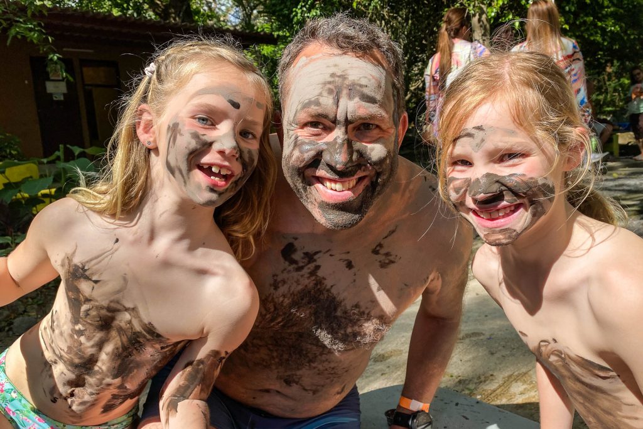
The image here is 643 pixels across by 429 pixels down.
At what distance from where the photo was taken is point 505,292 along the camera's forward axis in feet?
5.76

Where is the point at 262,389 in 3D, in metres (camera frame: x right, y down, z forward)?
(-0.23, 0.67, 2.02)

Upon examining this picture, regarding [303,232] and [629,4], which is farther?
[629,4]

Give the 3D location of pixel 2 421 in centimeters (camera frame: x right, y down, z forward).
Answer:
(-107, 69, 177)

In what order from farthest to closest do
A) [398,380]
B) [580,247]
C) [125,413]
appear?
[398,380] → [125,413] → [580,247]

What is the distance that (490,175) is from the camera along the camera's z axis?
4.69 feet

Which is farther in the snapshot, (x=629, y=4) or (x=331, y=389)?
(x=629, y=4)

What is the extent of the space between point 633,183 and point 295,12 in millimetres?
5825

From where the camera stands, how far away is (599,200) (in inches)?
70.1

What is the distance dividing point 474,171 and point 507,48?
556mm

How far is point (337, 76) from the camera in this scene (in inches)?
65.7

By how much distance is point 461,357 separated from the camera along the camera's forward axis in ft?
10.8

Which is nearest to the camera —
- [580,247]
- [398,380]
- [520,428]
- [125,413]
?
[580,247]

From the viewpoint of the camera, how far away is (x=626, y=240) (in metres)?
1.46

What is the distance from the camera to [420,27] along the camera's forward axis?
31.7 ft

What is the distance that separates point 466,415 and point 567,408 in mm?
641

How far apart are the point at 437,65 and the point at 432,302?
2.52 m

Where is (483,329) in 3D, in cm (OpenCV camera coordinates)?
(110, 78, 357)

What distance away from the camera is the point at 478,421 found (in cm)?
235

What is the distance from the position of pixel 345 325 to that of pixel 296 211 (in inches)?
17.9

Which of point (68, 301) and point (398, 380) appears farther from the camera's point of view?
point (398, 380)

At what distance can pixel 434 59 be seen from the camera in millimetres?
4227

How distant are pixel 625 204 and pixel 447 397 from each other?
417cm
